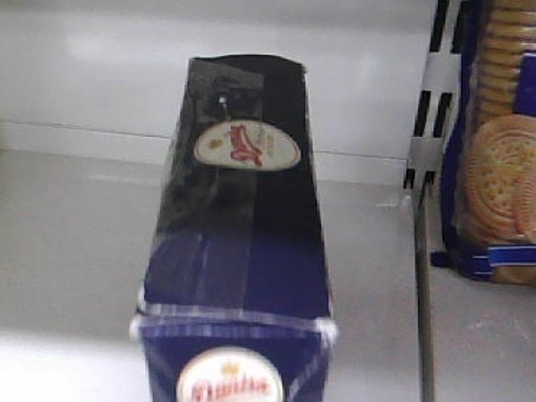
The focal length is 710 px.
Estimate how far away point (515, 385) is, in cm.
30.4
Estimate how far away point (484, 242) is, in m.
0.346
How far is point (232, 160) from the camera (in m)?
0.201
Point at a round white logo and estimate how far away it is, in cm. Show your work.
Location: (229, 388)
Edges: (176, 391), (283, 391)
Apparent size = 283 - 176 = 107 px
Real size ≈ 2.4 cm
Distance = focal length * real size / apparent size = 710 * 2.4 / 107 = 15.9 cm
